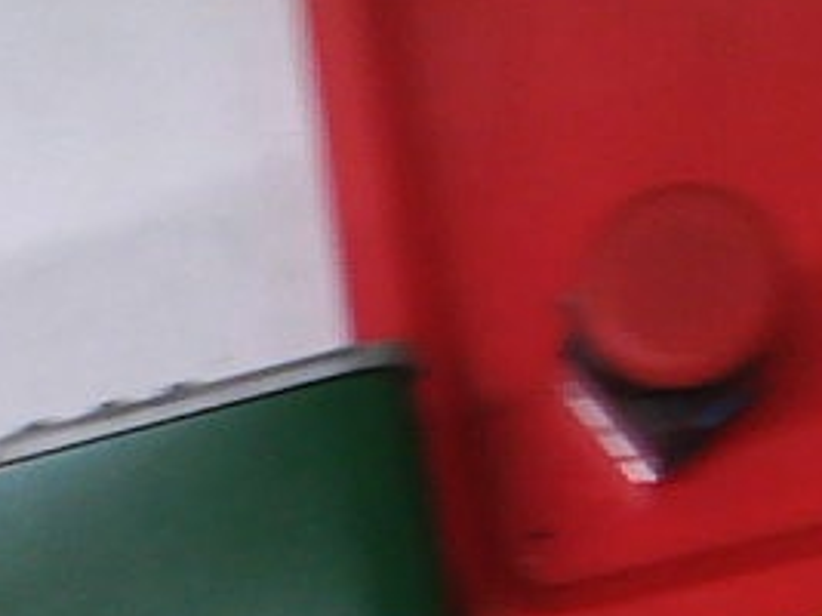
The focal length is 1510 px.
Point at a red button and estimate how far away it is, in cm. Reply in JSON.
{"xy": [681, 300], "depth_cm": 27.2}
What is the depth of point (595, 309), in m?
0.274
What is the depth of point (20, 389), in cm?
36.1
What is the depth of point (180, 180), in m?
0.370
